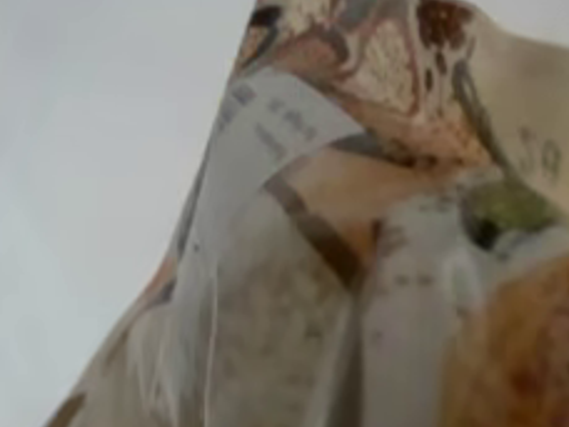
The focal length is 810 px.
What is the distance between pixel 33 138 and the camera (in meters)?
0.27

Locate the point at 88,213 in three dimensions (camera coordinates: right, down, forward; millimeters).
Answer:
(-69, 0, 281)

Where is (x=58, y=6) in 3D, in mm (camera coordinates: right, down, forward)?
(-72, -66, 252)

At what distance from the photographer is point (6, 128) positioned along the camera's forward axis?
27.0 centimetres

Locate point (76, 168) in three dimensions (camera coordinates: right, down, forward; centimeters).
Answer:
(-7.2, -1.5, 27.4)

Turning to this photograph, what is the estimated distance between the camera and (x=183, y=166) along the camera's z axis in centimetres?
27.2

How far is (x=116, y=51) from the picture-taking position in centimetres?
25.7

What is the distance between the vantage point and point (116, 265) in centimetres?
28.9

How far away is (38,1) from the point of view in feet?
0.83

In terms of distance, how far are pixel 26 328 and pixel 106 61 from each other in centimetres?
11.1

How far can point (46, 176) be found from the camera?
0.28 m

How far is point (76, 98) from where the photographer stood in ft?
0.87

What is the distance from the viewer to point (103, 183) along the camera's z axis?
0.28 m
